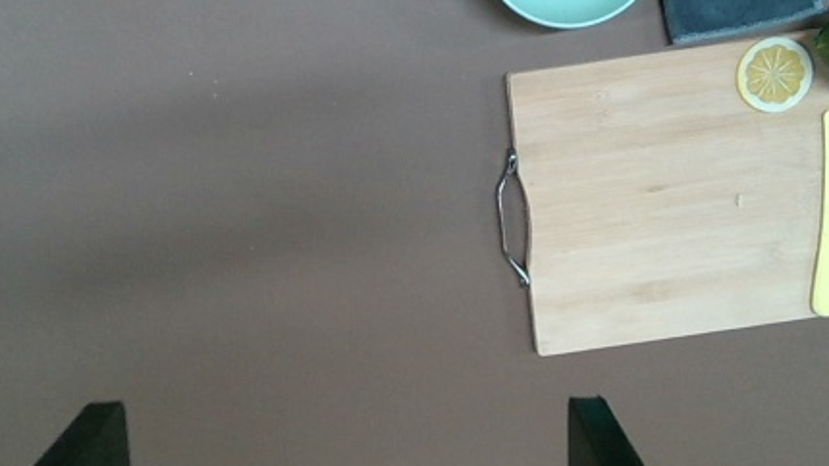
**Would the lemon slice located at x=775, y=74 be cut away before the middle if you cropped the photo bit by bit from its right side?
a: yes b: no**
a

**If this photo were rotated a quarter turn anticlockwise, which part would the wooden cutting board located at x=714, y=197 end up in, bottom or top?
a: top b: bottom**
a

